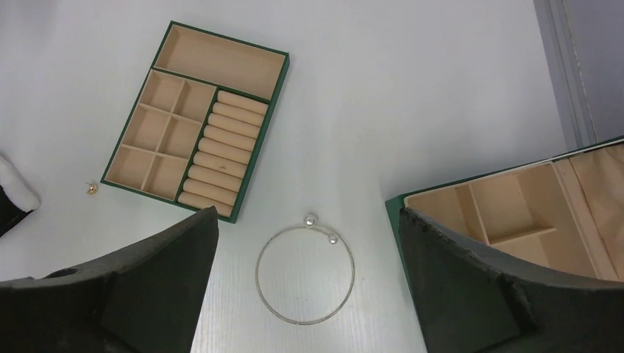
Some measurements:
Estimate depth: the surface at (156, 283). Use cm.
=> 8.9 centimetres
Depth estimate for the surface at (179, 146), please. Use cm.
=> 38.4 centimetres
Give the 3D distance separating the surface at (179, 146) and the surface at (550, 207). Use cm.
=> 42.6 centimetres
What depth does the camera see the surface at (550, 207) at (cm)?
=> 34.2 centimetres
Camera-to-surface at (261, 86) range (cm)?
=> 39.7 centimetres
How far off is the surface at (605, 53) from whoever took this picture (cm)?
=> 42.6 centimetres
